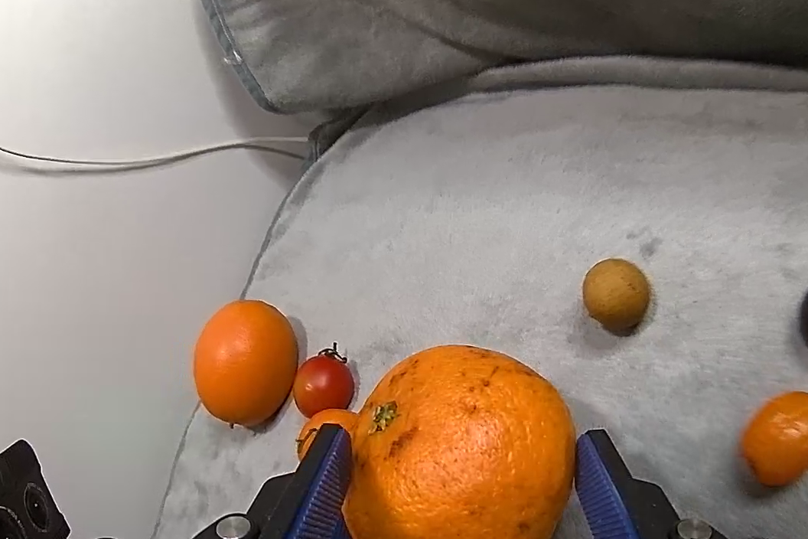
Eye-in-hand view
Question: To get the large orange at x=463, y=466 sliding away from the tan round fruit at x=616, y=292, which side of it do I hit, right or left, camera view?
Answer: right

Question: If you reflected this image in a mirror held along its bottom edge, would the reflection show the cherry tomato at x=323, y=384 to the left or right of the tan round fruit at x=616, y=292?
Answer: left

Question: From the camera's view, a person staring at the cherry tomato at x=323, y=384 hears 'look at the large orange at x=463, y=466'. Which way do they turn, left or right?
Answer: right

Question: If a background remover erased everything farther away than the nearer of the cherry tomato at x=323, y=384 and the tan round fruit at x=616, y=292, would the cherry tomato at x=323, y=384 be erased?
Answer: yes

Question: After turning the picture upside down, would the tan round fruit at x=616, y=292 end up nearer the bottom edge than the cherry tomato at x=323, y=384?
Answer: yes

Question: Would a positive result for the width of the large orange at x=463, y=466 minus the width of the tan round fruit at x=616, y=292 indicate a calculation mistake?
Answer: no

